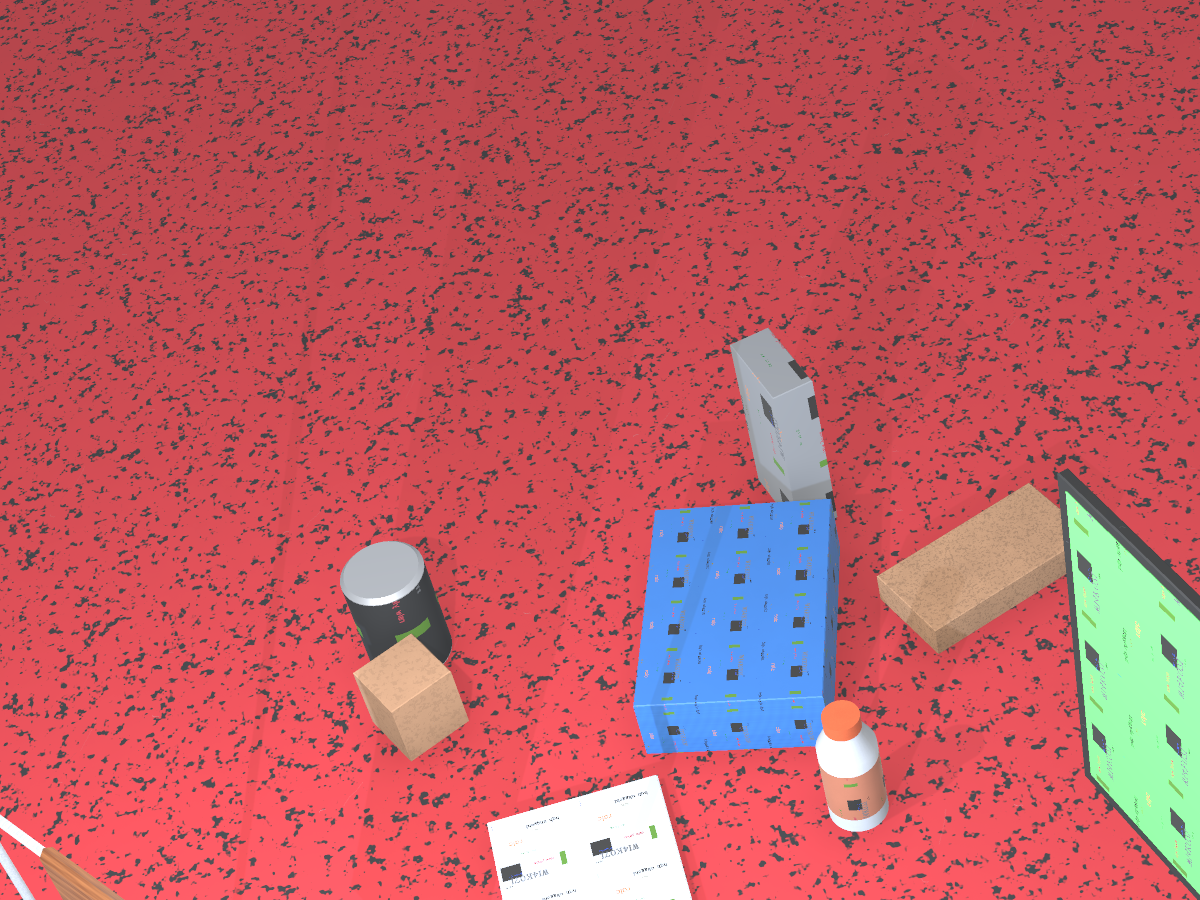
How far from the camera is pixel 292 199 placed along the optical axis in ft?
8.687

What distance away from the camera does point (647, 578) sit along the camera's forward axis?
205.2 centimetres

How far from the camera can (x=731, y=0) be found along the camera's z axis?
9.040 ft

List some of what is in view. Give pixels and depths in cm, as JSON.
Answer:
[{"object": "can", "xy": [394, 599], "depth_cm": 203.1}, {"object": "bottle", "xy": [851, 768], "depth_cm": 184.5}]

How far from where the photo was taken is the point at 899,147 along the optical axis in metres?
2.504

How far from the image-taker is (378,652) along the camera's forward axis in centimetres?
208.0

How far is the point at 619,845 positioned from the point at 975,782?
0.287 meters

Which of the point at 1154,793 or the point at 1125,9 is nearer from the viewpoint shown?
the point at 1154,793

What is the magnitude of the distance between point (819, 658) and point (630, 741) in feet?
0.589

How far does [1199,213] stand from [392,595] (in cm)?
89.0

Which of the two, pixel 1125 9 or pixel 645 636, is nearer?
pixel 645 636

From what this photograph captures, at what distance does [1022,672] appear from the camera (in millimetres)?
1981

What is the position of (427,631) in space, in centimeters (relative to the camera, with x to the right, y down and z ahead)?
(-14.8, 15.6, 207.4)

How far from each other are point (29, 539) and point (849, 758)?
2.968 feet

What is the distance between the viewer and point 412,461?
230.8cm

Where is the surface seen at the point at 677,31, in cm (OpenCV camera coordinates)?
(8.8, -47.4, 273.3)

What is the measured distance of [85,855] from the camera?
2.038 m

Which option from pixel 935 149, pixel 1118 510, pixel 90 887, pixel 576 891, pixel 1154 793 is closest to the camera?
pixel 90 887
